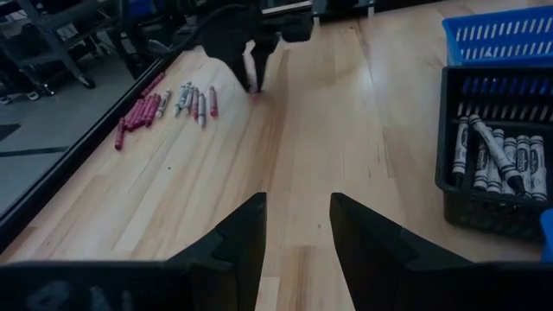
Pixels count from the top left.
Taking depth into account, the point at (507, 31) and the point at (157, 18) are 114.5 in apart.
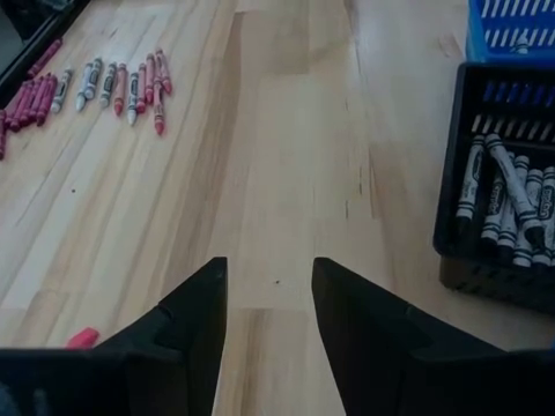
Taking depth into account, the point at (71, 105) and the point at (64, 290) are 9.1 in apart.
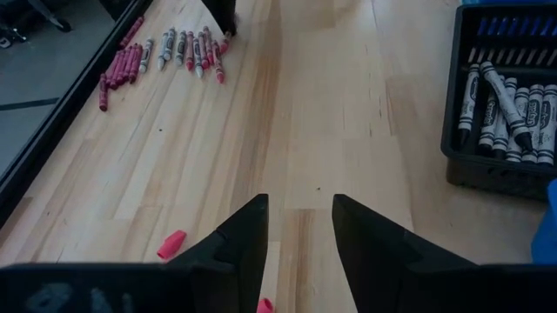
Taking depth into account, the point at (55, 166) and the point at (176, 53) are 8.1 in apart.
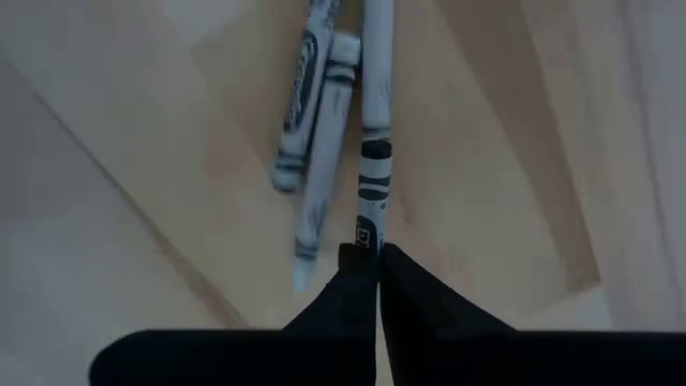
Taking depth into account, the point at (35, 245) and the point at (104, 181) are 1.5 in apart.
